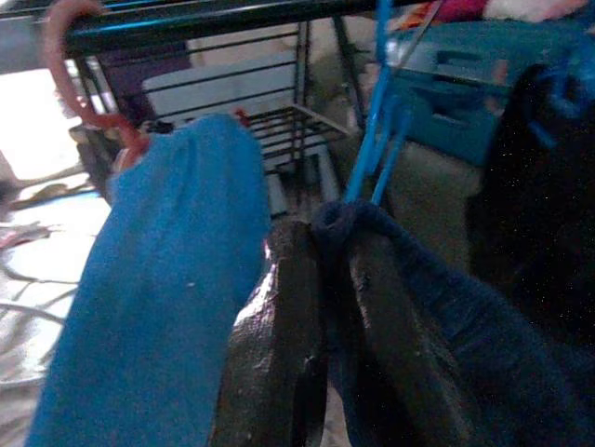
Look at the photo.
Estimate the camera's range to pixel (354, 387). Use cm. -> I'd estimate 6.8 cm.
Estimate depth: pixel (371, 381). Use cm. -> Somewhere near 6.1 cm.
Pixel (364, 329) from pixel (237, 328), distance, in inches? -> It's about 0.9 in.
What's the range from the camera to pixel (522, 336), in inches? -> The camera is 3.4 in from pixel (522, 336).
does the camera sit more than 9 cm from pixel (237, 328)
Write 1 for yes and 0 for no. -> 0
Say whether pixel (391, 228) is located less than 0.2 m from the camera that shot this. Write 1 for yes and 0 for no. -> 1
